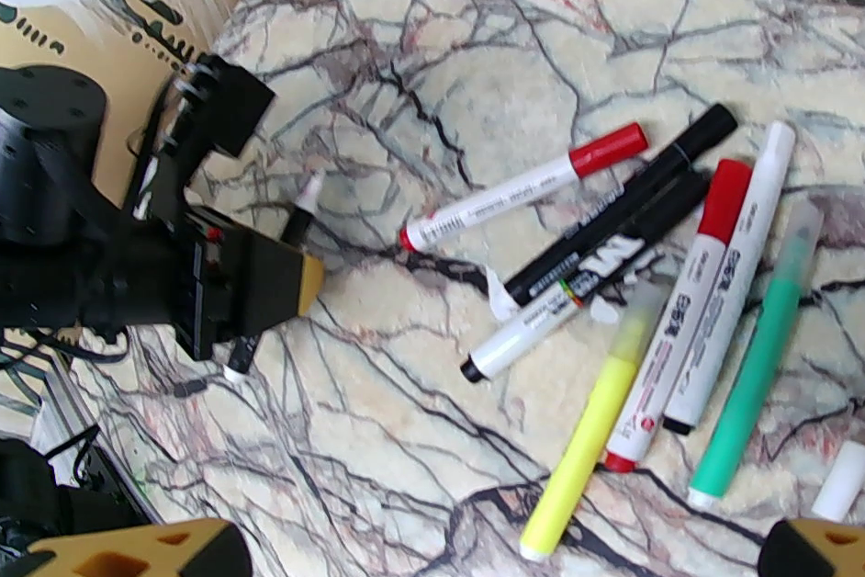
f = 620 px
Prompt: If the gripper moves left in the camera's view, relative to the white pen at (717,328) is it heading toward it or away from it?
Response: away from it

Prompt: Which way does the white cap at (856,459) travel if it's shoved inward, toward the photo's middle, left or right?
Response: left

Prompt: In a Cartesian frame with y pointing up over the image, would subtracting the y of the white cap at (856,459) from the y of the black pen at (713,126) give a positive or negative number?
Response: positive

Prompt: If the white cap at (856,459) tows the white pen at (717,328) behind it, which way is the pair heading in the image, left or right?
Response: right

Prompt: In a per-half count of items, which half's total, left or right, does the black pen at (713,126) not add to?
Response: left

Prompt: Towing the white cap at (856,459) and the black pen at (713,126) away from the lens together, is the white cap at (856,459) the trailing one?
Response: yes

